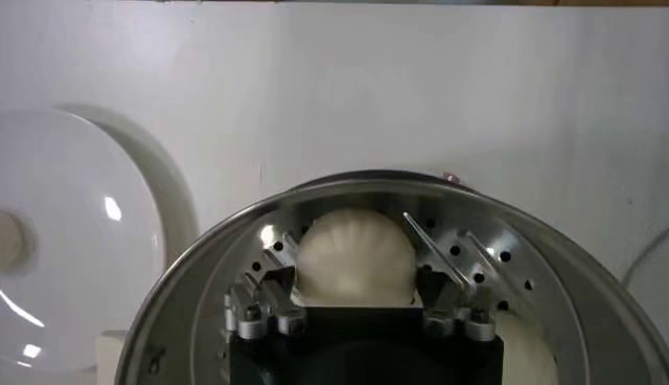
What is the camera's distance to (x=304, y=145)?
380 mm

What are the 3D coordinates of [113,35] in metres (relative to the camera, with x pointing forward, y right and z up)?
(0.395, -0.262, 0.185)

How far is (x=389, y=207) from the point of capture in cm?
24.9

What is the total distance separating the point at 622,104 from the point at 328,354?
1.277 ft

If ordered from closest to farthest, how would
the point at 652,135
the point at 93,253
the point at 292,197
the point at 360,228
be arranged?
the point at 292,197 → the point at 360,228 → the point at 652,135 → the point at 93,253

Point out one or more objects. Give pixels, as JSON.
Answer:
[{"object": "steamer", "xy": [189, 304]}]

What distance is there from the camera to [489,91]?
0.355 m

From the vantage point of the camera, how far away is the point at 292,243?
0.261m

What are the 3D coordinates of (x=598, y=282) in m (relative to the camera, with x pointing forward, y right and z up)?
(0.154, 0.118, -0.040)

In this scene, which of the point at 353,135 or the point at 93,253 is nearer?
the point at 353,135

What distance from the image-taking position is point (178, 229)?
0.404 meters

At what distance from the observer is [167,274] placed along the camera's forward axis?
0.183 meters

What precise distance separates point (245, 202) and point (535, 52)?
0.347m

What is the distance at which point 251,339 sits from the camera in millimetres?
142

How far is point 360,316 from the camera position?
0.159m

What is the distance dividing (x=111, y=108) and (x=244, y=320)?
37.7 centimetres

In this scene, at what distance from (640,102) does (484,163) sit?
0.527 feet

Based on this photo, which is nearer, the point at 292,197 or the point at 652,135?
the point at 292,197
